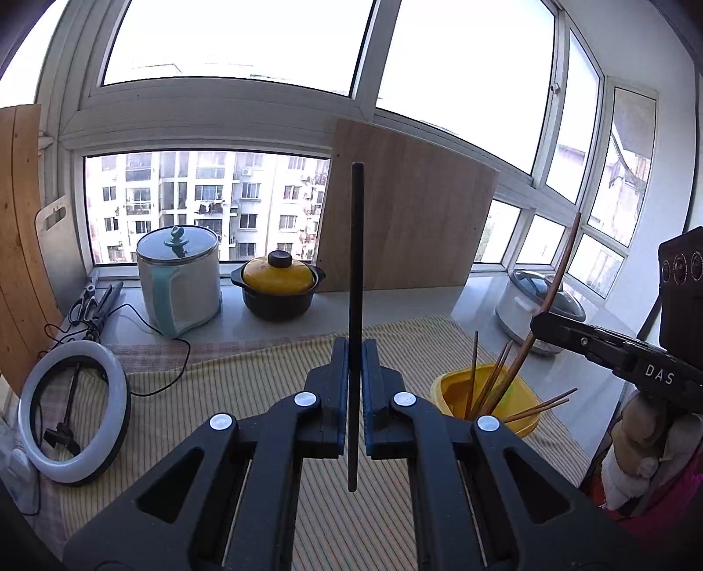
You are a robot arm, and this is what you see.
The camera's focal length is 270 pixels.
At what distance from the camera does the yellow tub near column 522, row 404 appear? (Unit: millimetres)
283 millimetres
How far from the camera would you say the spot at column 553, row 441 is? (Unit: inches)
13.5 inches
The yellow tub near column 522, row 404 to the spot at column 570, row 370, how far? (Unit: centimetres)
50.6 centimetres
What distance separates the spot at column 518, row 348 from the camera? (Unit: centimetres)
61.2 centimetres
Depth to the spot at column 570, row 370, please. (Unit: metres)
0.565 metres
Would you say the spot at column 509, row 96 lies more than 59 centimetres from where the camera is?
Yes
